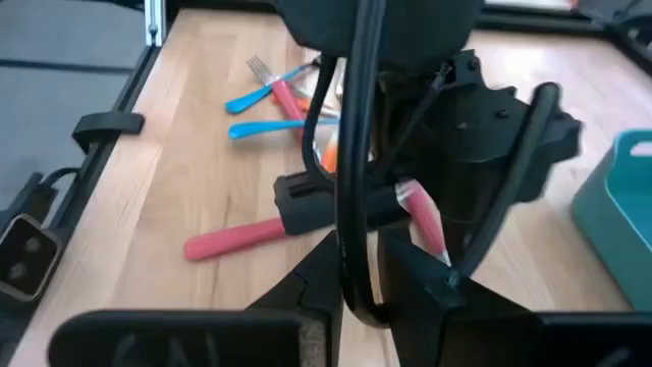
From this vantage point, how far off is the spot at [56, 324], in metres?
0.197 metres.
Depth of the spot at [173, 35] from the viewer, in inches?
15.4 inches.
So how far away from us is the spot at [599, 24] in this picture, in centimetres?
49.9 centimetres.
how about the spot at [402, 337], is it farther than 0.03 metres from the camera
Yes.
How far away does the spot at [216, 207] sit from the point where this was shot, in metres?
0.257 metres.
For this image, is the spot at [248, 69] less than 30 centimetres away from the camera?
No.
